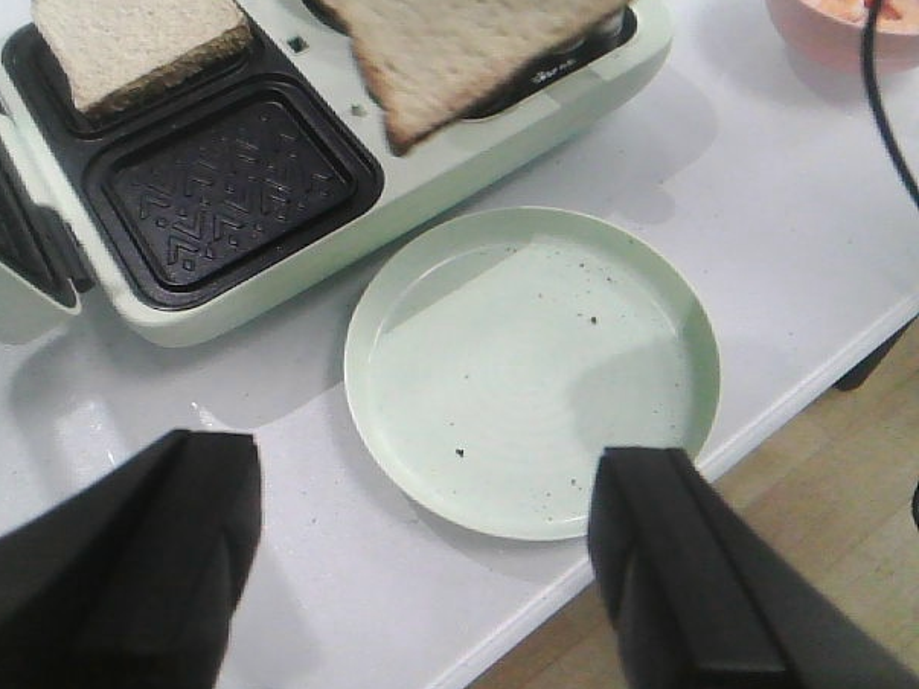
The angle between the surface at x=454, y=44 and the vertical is 66 deg.
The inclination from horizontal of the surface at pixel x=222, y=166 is 2 deg.
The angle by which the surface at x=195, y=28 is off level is 21 deg.
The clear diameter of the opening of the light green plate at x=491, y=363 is 17 centimeters.
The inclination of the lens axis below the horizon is 61 deg.
